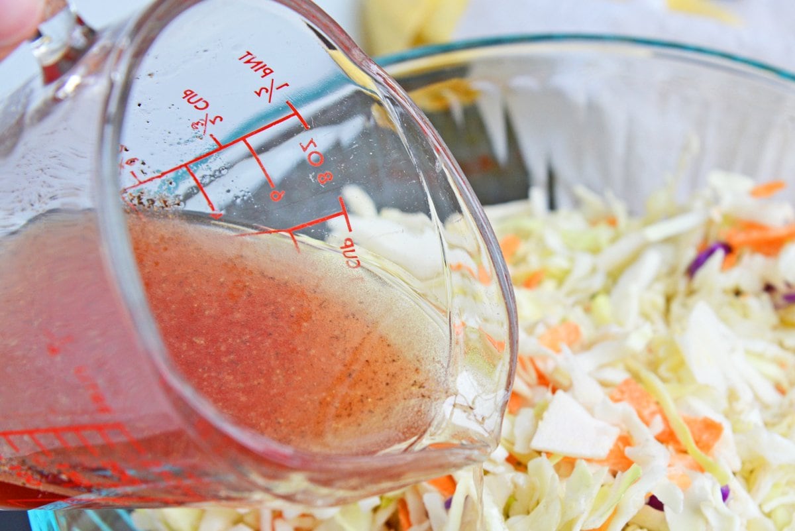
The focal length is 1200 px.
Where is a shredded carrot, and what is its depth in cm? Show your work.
Location: (653, 408)
Opposite edges: (613, 388), (715, 443)
Apparent size = √((715 − 613)² + (443 − 388)²) = 116 px
Actual size ≈ 2.5 cm
Depth = focal length × actual size ÷ apparent size = 1200 × 2.5 ÷ 116 = 25.9 cm
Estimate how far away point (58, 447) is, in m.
0.193
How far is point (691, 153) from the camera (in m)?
0.340
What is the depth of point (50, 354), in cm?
18.7
